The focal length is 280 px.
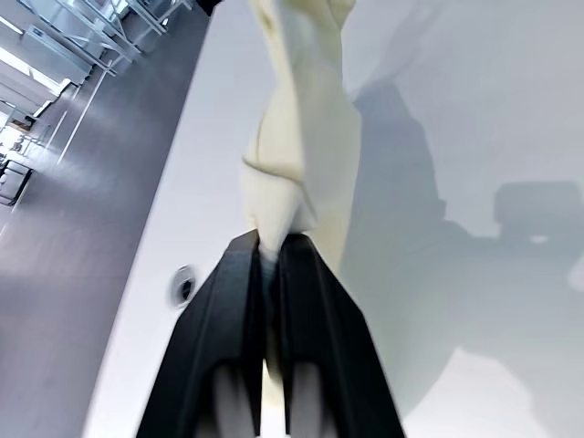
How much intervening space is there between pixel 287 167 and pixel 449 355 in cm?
18.0

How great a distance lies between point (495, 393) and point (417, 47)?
340 millimetres

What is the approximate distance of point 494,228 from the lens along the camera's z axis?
201 millimetres

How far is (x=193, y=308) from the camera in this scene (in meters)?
0.063

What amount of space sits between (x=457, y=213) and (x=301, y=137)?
7.25 inches

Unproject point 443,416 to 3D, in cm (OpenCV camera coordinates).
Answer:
(9.7, 11.8, 17.6)

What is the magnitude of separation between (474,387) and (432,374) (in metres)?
0.024

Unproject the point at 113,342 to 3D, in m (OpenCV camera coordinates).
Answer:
(-0.288, 0.181, 0.450)

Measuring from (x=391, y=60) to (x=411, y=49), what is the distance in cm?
2.3

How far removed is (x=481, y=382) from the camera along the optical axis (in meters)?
0.172

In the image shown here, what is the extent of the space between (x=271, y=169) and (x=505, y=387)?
0.192 meters

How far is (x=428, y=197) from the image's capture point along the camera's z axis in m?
0.239

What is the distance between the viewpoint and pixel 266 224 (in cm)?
7.8

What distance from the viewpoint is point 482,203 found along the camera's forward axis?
212mm

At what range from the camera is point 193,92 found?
2.128 feet

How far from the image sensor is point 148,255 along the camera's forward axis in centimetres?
48.9

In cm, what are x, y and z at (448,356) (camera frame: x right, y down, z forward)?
(10.6, 8.4, 18.7)

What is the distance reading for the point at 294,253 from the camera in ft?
0.228
